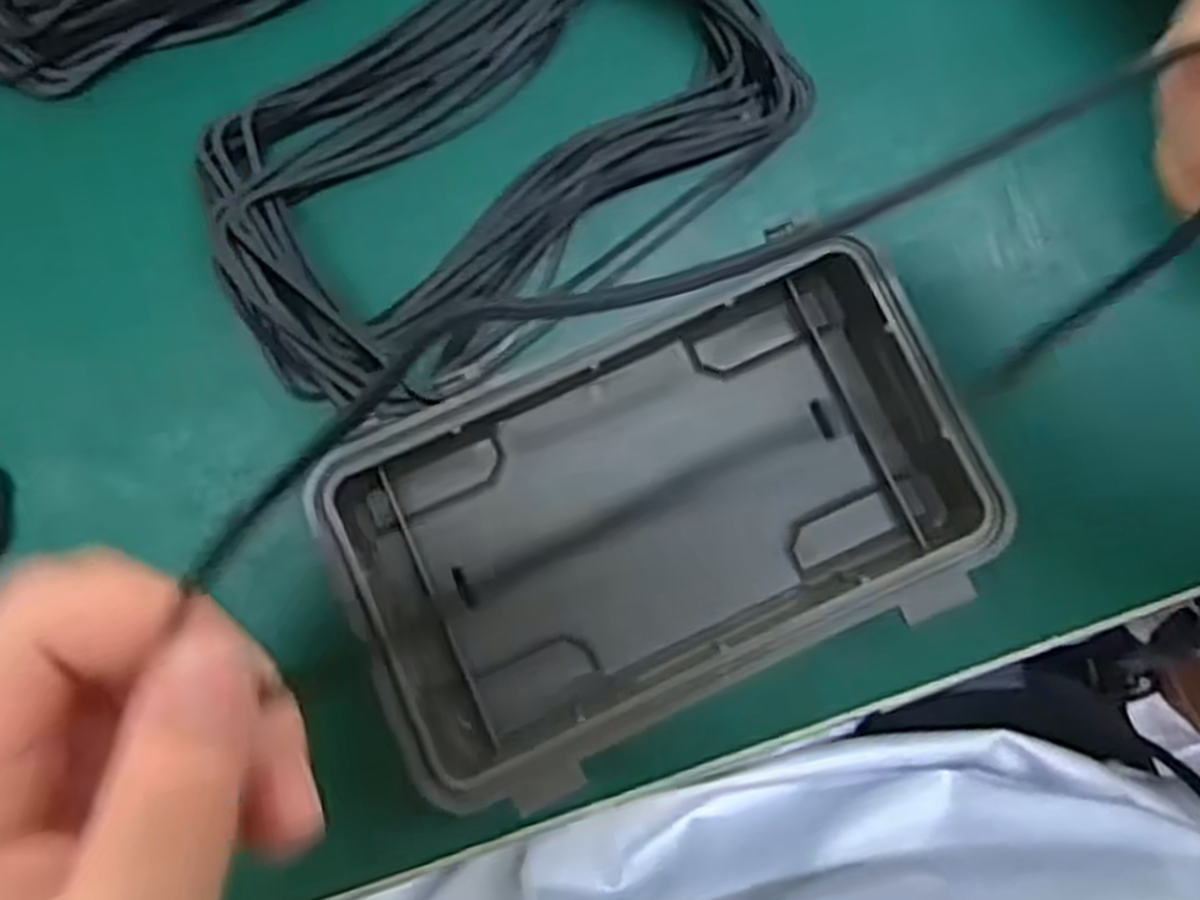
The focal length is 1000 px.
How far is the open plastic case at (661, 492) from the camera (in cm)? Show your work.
Edge pixels: (373, 685), (953, 397)
Physical size ≈ 18.5 cm
Size in the image = √((953 − 373)² + (685 − 397)²) = 648 px
Distance from the camera = focal length × physical size / size in the image = 1000 × 18.5 / 648 = 28.5 cm
